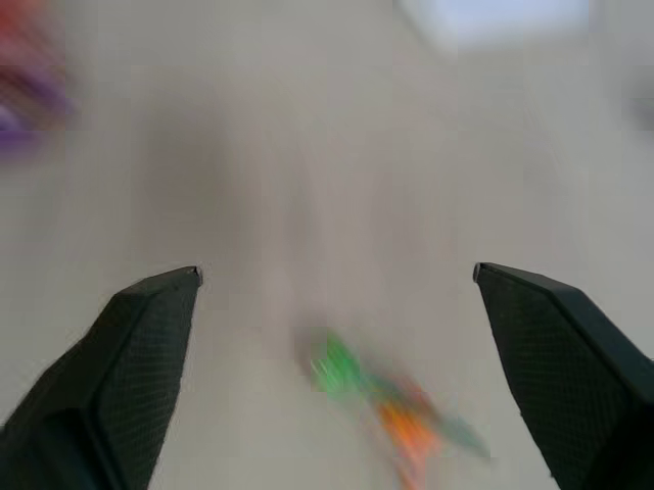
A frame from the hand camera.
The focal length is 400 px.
Say the depth of the spot at x=138, y=411. Answer in millimeters.
=> 66 mm
From the camera, how far is the spot at x=169, y=317 (millimeters)?
=> 81 mm
Calculate the distance from the spot at x=494, y=323 to the spot at x=155, y=341. Answer in millimeters.
=> 75 mm
Tell me how far it is between the spot at x=601, y=331 and the spot at x=138, y=411. Answer in millimeters.
=> 77 mm
Estimate the camera's range to the spot at x=601, y=331. Answer in millimeters.
=> 65 mm
How far is the spot at x=137, y=346 from where the picture was taken (millimeters)?
=> 66 mm
Can you estimate how far the spot at x=169, y=317 is from the spot at x=545, y=306 (millimeters)?
=> 72 mm
Is the spot at x=494, y=323 nearer to the camera than the spot at x=545, y=306, or the other way round?
=> The spot at x=545, y=306
